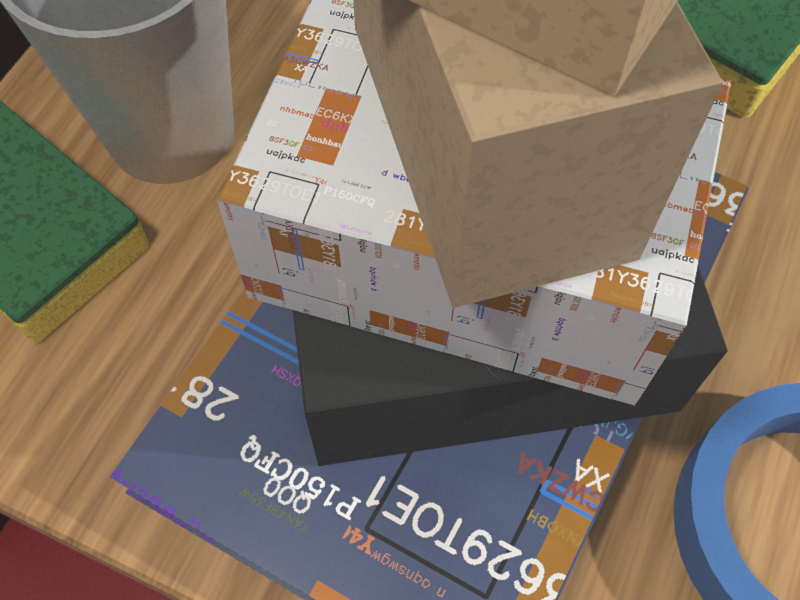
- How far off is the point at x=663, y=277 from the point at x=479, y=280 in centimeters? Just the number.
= 5.1
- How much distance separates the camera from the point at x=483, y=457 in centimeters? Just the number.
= 33.5
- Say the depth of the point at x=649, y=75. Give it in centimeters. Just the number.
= 17.7
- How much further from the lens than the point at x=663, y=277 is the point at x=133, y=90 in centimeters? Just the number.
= 10.9
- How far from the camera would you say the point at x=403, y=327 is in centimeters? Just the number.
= 28.4
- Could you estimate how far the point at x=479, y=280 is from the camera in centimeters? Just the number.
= 22.3
